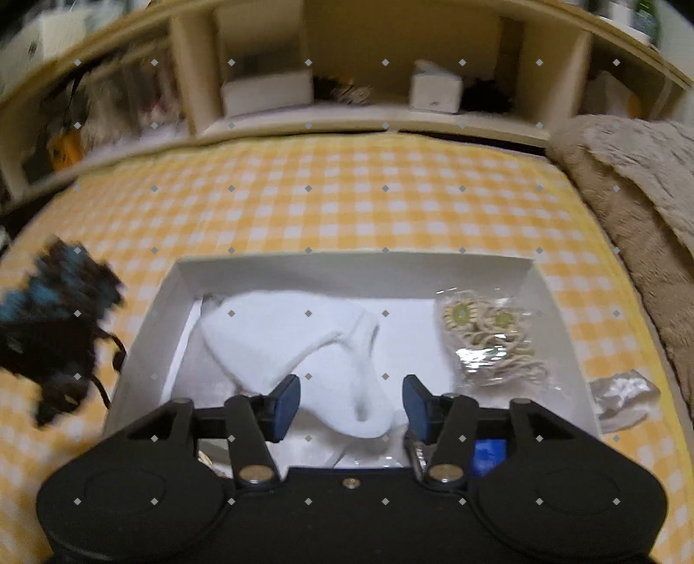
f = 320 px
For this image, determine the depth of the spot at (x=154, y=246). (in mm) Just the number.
333
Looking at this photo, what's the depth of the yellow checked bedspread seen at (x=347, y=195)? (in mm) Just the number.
376
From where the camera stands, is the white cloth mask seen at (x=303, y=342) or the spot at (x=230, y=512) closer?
spot at (x=230, y=512)
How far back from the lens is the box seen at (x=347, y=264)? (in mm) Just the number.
258
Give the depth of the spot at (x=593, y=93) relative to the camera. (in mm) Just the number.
477
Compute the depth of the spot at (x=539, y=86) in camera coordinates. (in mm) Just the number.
491
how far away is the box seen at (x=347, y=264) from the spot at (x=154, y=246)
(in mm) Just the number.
251
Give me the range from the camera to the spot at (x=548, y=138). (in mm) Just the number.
481
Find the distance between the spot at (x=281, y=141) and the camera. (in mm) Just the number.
472
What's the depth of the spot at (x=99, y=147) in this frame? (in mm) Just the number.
517
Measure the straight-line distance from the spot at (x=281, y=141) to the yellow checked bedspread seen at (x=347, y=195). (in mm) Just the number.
197
